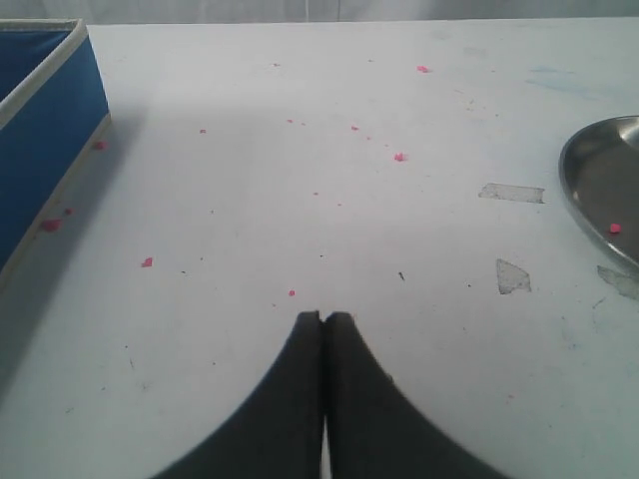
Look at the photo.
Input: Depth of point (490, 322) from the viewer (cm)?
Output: 29.9 cm
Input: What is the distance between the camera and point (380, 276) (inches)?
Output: 12.7 in
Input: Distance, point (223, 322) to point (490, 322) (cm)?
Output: 16.1 cm
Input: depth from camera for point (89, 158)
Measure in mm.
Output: 412 mm
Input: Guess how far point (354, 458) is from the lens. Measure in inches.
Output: 2.5 in
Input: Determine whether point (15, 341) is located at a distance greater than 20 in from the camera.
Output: Nope
